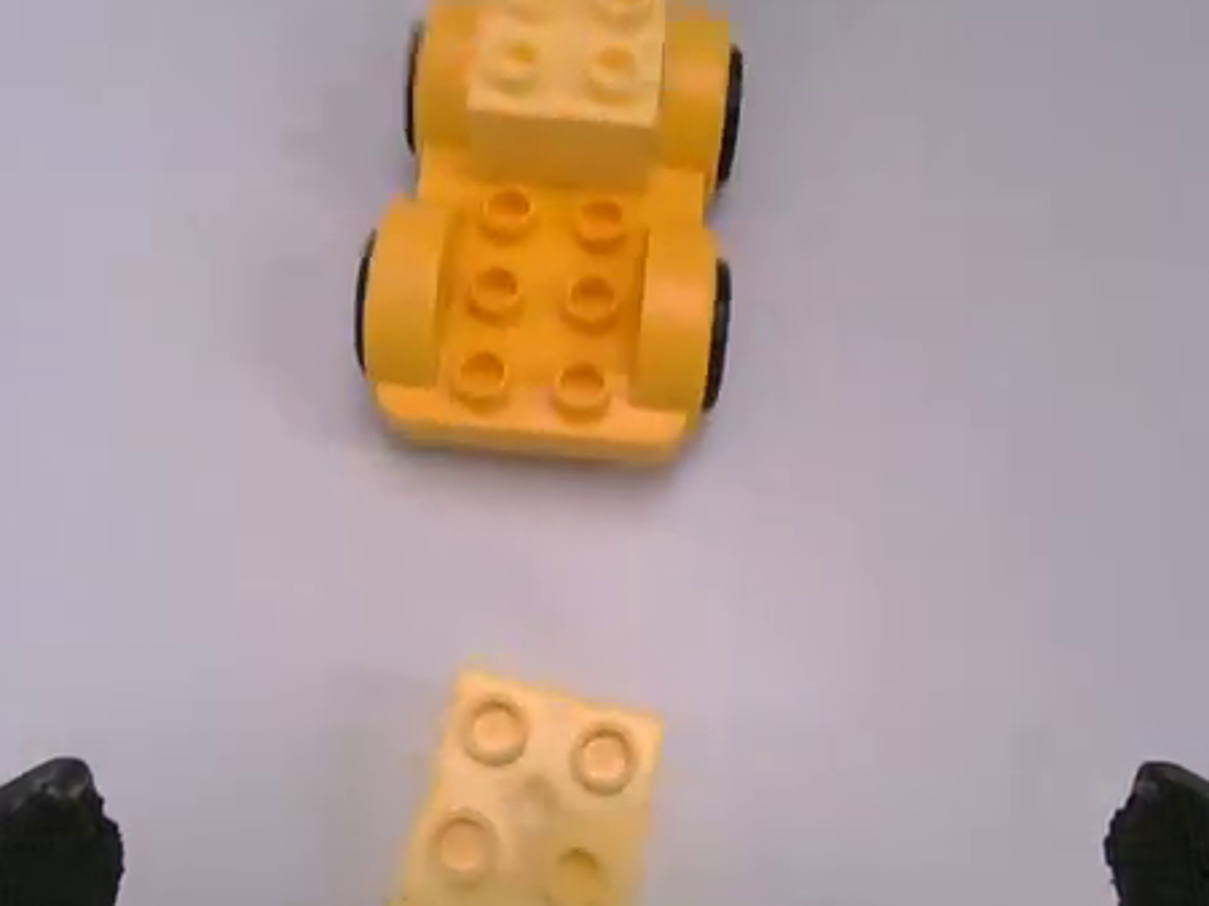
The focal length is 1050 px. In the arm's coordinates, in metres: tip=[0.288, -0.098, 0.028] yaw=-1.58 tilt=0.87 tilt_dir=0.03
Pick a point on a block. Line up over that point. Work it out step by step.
Block: pixel (521, 869)
Spot straight below the gripper: (623, 846)
Error right in the image ≈ -0.014 m
Error up in the image ≈ -0.003 m
Image right, in the arm's axes = (cos(yaw), sin(yaw)) = (cos(-1.58), sin(-1.58)) = (-0.009, -1.000)
Image up, in the arm's axes = (-sin(yaw), cos(yaw)) = (1.000, -0.009)
Move = error right × image right + error up × image up = -0.014 × (-0.009, -1.000) + (-0.003) × (1.000, -0.009) = (-0.003, 0.014) m
New position = tip + move = (0.288, -0.098) + (-0.003, 0.014) = (0.285, -0.084) m
Length of the move = √((-0.003)² + 0.014²) = 0.014 m
Lined up before moving (within 0.02 m)? 0.014 < 0.02, so yes
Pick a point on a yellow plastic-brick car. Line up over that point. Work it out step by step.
Yellow plastic-brick car: pixel (540, 309)
Spot straight below the gripper: (623, 846)
Error right in the image ≈ -0.013 m
Error up in the image ≈ 0.083 m
Image right, in the arm's axes = (cos(yaw), sin(yaw)) = (cos(-1.58), sin(-1.58)) = (-0.009, -1.000)
Image up, in the arm's axes = (-sin(yaw), cos(yaw)) = (1.000, -0.009)
Move = error right × image right + error up × image up = -0.013 × (-0.009, -1.000) + 0.083 × (1.000, -0.009) = (0.083, 0.012) m
New position = tip + move = (0.288, -0.098) + (0.083, 0.012) = (0.371, -0.086) m
Length of the move = √(0.083² + 0.012²) = 0.084 m
Lined up before moving (within 0.02 m)? 0.084 ≥ 0.02, so no
